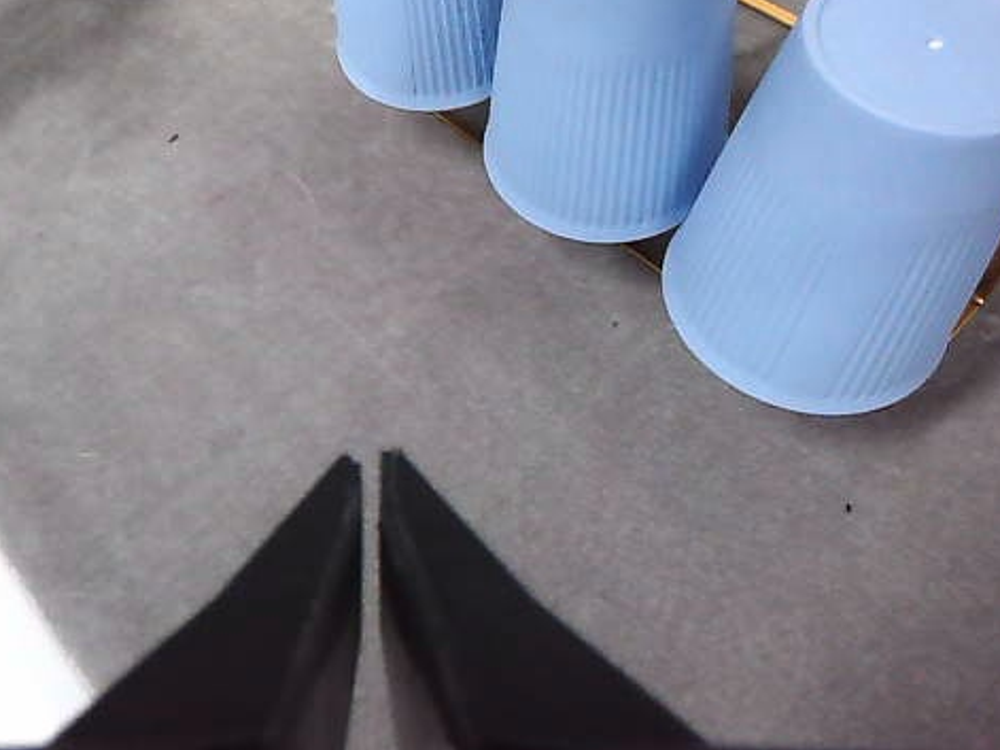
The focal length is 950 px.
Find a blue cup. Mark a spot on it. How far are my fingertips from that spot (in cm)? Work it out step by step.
Where the fingertips would meet: pixel (372, 486), depth ≈ 12.3 cm
Blue cup: pixel (610, 109), depth ≈ 27.0 cm
Forward = object depth - fingertip depth = 27.0 - 12.3 = 14.7 cm
Right of the fingertips ≈ 6.8 cm
Down from the fingertips ≈ -7.1 cm
Straight-line distance = √(forward² + right² + down²) = √(14.7² + 6.8² + (-7.1)²) = 17.7 cm
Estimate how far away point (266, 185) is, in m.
0.407
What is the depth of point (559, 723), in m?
0.068
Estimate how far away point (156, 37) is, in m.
0.466
